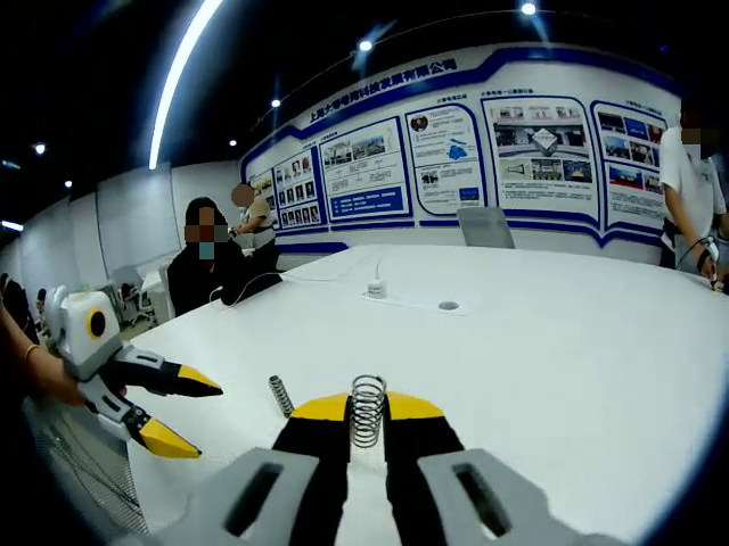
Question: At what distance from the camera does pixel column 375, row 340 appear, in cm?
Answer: 38.5

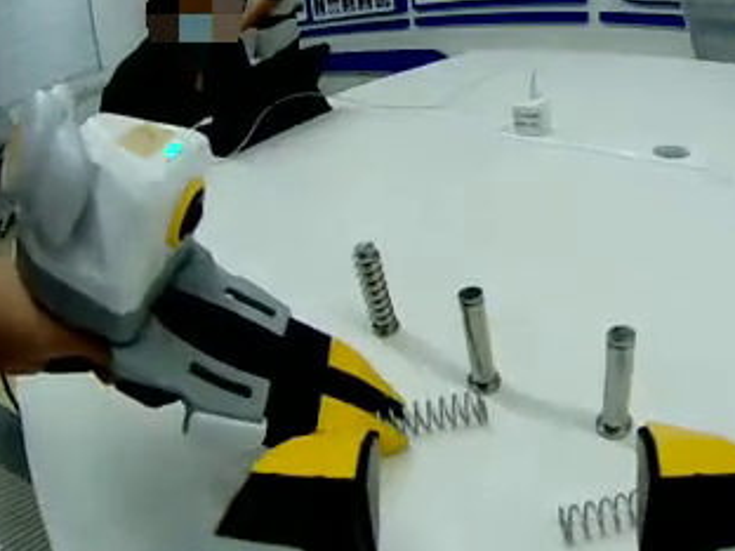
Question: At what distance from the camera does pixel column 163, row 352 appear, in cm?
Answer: 18.0

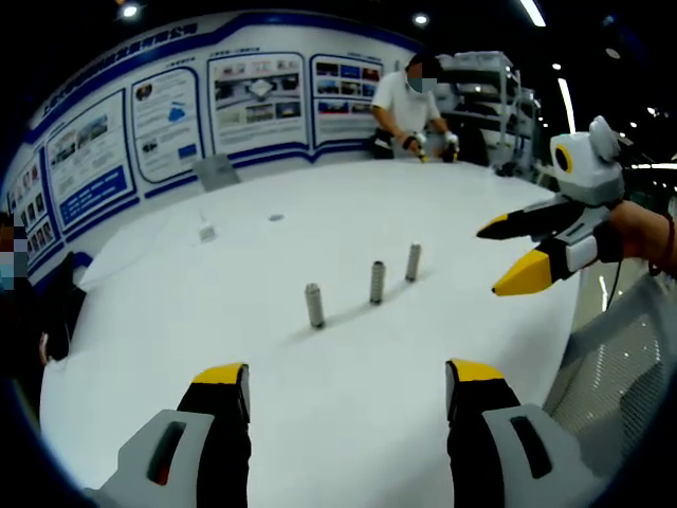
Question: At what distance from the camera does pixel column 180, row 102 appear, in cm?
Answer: 119.9

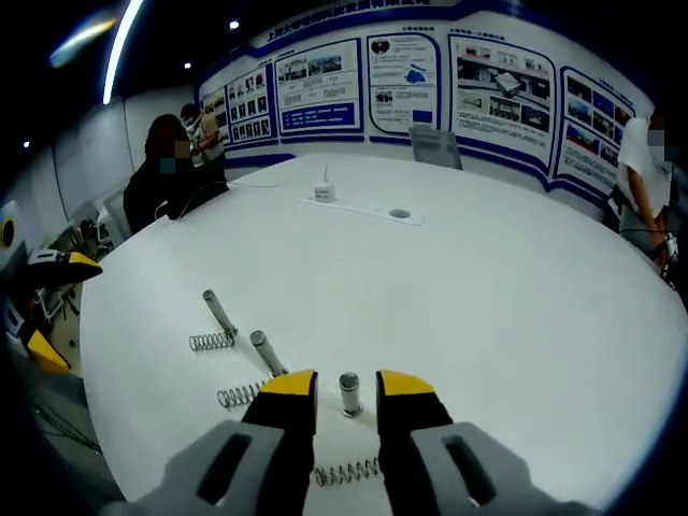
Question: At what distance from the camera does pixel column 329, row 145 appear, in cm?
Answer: 228.9

